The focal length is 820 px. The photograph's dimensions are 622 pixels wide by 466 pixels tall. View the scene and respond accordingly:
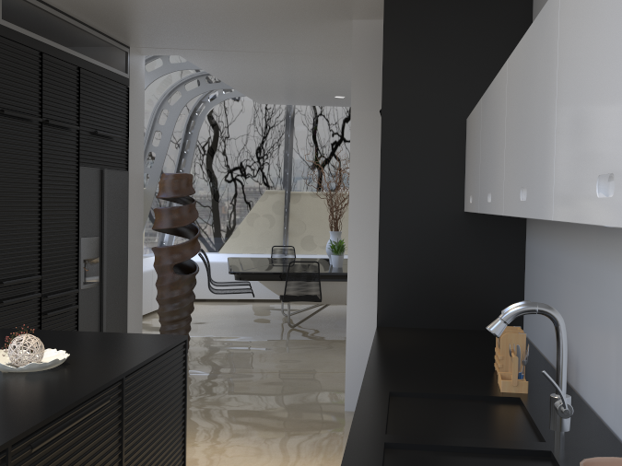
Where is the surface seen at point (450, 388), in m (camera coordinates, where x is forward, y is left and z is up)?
(3.10, -0.53, -0.59)

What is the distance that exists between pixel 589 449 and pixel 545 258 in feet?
5.39

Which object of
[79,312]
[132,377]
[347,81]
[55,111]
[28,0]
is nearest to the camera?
[132,377]

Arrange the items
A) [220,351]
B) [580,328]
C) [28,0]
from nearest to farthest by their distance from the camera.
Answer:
[580,328], [28,0], [220,351]

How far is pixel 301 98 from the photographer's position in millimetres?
10513

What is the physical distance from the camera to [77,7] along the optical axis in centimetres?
581

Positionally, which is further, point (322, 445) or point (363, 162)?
point (363, 162)

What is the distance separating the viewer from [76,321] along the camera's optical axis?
20.6ft

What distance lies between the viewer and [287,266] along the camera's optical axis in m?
10.2

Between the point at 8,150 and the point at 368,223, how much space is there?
8.30ft

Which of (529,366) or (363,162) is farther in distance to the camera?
(363,162)

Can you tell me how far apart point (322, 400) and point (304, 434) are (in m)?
0.97

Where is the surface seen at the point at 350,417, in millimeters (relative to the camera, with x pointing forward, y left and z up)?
(5921, -288, -1341)

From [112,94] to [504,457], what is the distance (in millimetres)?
5419

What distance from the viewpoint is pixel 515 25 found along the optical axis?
4495 mm

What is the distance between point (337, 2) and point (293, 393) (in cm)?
309

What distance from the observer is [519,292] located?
454 centimetres

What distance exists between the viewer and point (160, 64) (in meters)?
9.74

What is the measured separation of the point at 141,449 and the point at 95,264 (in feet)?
10.9

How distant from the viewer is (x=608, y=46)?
1311 mm

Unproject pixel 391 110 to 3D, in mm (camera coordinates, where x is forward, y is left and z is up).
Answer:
(4591, -451, 686)

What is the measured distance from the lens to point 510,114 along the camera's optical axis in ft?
8.47

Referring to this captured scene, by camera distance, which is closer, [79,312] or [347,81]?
[79,312]
